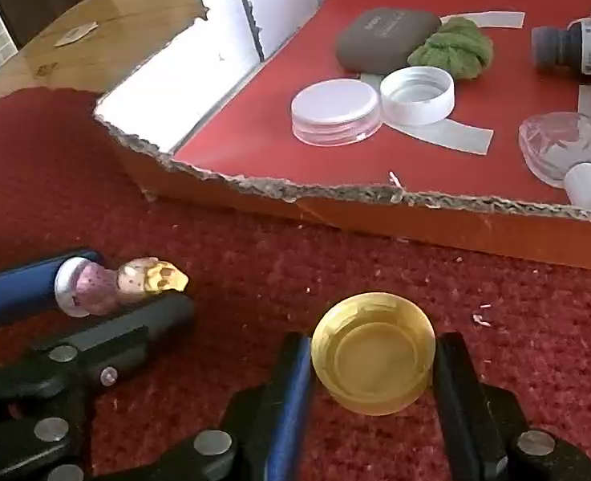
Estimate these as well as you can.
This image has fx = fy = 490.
Question: Please report the distance between the lens and the yellow cap near (374, 364).
a: 3 cm
b: 6 cm
c: 1 cm
d: 12 cm
Answer: d

Question: Looking at this photo, is the green cloth ball near (455, 47) or the spot at pixel (587, 470) farther from where the picture was taken?
a: the spot at pixel (587, 470)
b: the green cloth ball near (455, 47)
Answer: b

Question: How far are the yellow cap near (374, 364) and the green cloth ball near (455, 47) from each other?
a: 7 cm
b: 16 cm
c: 33 cm
Answer: b

Question: What's the 3D distance the grey case near (386, 39) to the spot at pixel (355, 331)?
a: 7 cm
b: 16 cm
c: 2 cm
d: 3 cm
Answer: b

Question: For this image, determine the depth of the grey case near (386, 39).
a: 3 cm
b: 6 cm
c: 23 cm
d: 12 cm
Answer: c

Question: What's the depth of the spot at pixel (427, 278) in this frame?
a: 5 cm
b: 9 cm
c: 16 cm
Answer: c

Question: Of the white lid near (336, 112) and the spot at pixel (355, 331), which is a longer way from the camera?
a: the spot at pixel (355, 331)
b: the white lid near (336, 112)
Answer: b

